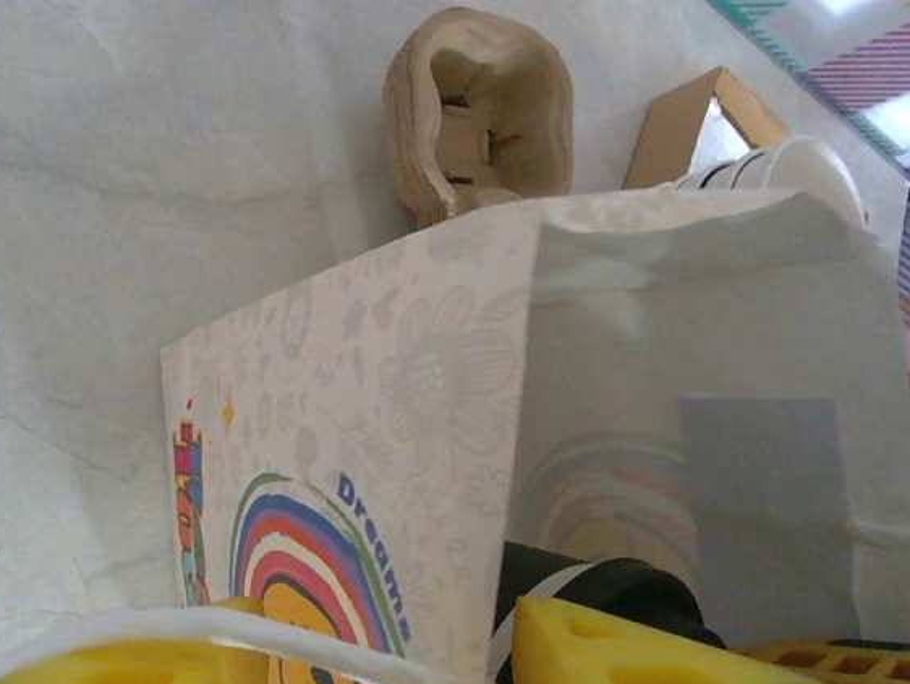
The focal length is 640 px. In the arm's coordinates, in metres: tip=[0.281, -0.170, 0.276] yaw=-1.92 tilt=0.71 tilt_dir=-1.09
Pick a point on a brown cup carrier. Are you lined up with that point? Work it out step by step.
Brown cup carrier: pixel (478, 93)
Spot straight below the gripper: (125, 486)
Gap right in the picture ≈ 0.176 m
Gap up in the picture ≈ 0.216 m
Picture right, in the arm's axes = (cos(yaw), sin(yaw)) = (cos(-1.92), sin(-1.92)) = (-0.342, -0.940)
Picture up, in the arm's axes = (-sin(yaw), cos(yaw)) = (0.940, -0.342)
Move = gap right · picture right + gap up · picture up = 0.176 · (-0.342, -0.940) + 0.216 · (0.940, -0.342) = (0.143, -0.239) m
New position = tip + move = (0.281, -0.170) + (0.143, -0.239) = (0.424, -0.409) m
Distance to move = √(0.143² + (-0.239)²) = 0.279 m
Lined up (within 0.02 m)? 0.279 ≥ 0.02, so no
